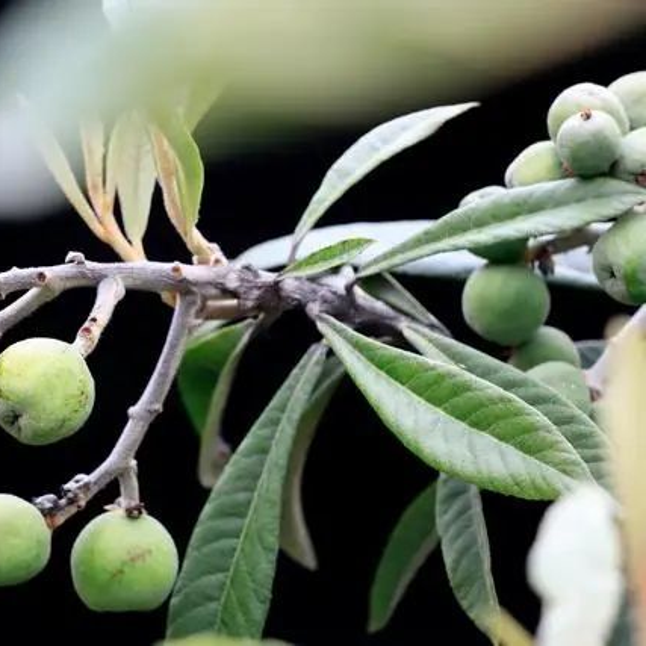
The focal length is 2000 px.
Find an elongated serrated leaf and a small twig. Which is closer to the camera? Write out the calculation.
Elongated serrated leaf: pixel (427, 265), depth ≈ 70.1 cm
Small twig: pixel (94, 276), depth ≈ 54.0 cm
Comparison: 54.0 < 70.1
Closer to the camera: small twig
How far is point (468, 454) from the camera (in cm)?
51.7
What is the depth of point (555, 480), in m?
0.50
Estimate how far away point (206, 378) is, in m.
0.72
